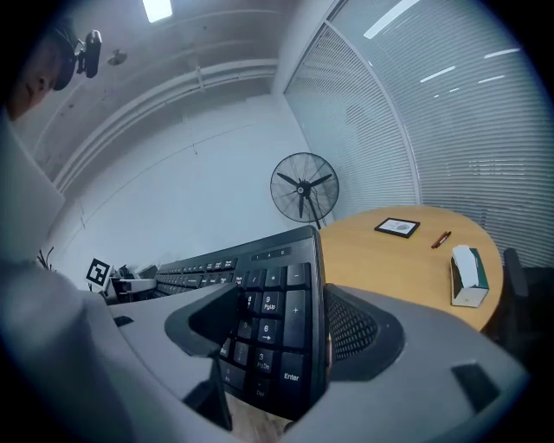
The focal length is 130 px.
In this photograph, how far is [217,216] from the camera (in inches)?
54.37

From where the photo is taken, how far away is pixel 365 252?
46.4cm

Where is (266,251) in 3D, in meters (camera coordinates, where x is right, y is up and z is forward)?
(-0.010, -0.026, 0.112)

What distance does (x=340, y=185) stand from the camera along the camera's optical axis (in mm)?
1182

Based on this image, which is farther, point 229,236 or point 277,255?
point 229,236

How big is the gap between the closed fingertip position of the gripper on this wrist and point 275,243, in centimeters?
3.5

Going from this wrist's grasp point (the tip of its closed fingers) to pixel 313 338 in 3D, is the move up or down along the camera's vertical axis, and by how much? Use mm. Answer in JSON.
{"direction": "down", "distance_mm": 18}

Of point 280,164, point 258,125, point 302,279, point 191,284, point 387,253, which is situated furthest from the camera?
point 258,125

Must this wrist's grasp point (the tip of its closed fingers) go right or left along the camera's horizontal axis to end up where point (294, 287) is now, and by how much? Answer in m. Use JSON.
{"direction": "right", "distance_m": 0.019}

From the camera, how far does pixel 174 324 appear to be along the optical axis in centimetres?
3.6

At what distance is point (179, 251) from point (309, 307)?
1.73 meters

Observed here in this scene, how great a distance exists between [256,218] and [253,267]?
1.39 m

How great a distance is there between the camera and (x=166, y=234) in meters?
1.24

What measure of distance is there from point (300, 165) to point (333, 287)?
1165mm

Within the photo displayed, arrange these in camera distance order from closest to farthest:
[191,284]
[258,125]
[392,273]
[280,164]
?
1. [191,284]
2. [392,273]
3. [280,164]
4. [258,125]

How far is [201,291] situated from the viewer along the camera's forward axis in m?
0.07

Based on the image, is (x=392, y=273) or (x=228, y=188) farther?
(x=228, y=188)

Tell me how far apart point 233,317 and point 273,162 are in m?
1.54

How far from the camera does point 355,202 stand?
3.584 ft

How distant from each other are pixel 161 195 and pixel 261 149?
127.3 cm

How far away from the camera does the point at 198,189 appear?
50.96 inches

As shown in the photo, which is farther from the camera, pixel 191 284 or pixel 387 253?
pixel 387 253

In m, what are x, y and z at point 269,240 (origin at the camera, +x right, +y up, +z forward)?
(-0.008, -0.017, 0.118)

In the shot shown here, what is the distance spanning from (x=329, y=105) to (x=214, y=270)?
4.178ft

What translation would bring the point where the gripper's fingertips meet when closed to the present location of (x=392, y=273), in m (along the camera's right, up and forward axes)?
(0.370, -0.114, 0.213)

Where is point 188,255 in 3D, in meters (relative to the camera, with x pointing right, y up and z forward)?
(-1.062, -0.408, 1.349)

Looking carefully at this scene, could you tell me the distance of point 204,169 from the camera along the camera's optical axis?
4.210 feet
